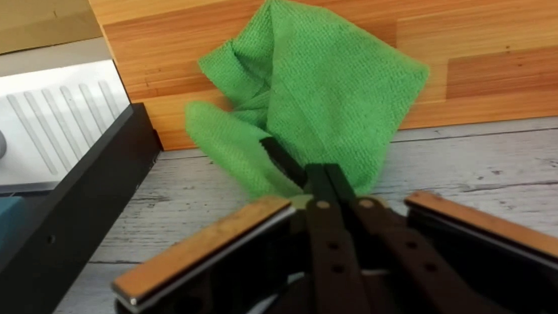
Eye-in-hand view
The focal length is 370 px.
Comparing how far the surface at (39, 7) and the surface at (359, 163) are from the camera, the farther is the surface at (39, 7).
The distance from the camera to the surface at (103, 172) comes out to 22 cm.
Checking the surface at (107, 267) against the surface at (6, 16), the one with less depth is the surface at (107, 267).
